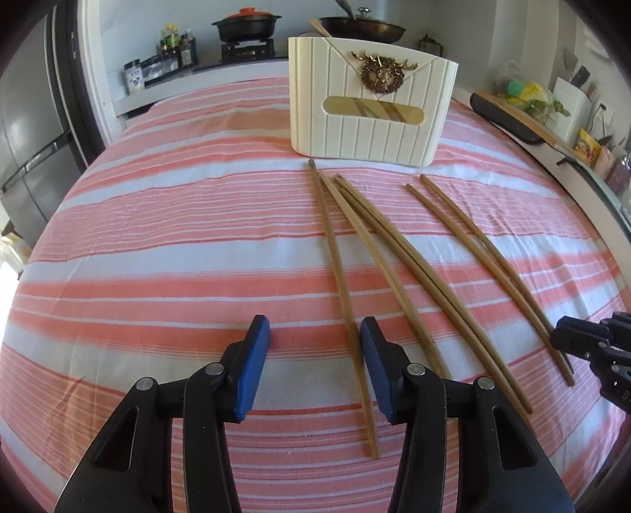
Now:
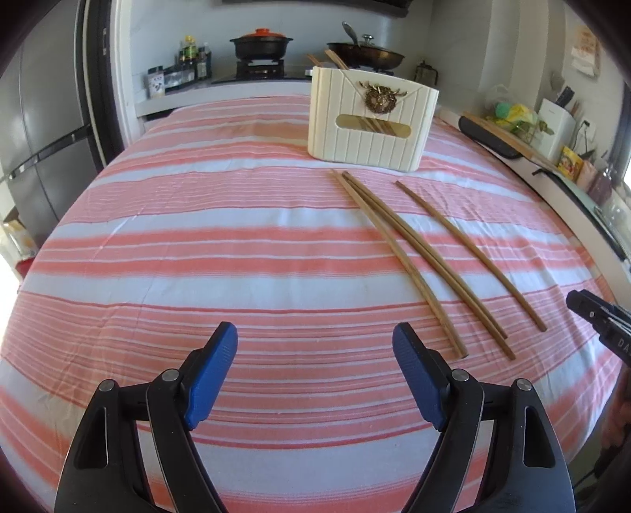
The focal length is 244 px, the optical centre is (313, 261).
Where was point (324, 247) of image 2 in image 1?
[304, 305]
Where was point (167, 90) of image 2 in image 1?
[146, 83]
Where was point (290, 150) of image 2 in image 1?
[271, 145]
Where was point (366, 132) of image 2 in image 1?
[365, 118]
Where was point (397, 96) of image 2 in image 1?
[405, 69]
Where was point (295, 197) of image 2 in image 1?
[269, 220]
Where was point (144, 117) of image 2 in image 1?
[125, 115]
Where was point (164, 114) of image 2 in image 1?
[144, 109]
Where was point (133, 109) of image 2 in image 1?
[111, 108]
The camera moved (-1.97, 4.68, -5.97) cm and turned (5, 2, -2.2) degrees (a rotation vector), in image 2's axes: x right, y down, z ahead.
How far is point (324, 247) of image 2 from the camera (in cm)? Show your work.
Same point in image 1: (304, 305)
Lens distortion: small
Without the rotation = (304, 305) rotated by (-5, -2, 2.2) degrees = (293, 327)
Shift in y = 327 - 247 = 80 px
Pixels from centre = 327 - 261 = 66 px
Depth = (focal length * move down - pixels from centre * move ahead) / shift = (244 * 4.68 - 66 * (-5.97)) / 80 = (1141.92 - (-394.02)) / 80 = 1535.94 / 80 = 19.2 cm
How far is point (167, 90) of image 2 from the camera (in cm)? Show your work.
Same point in image 1: (146, 83)
Lens distortion: too large to triangulate
Depth ≈ 57.5 cm
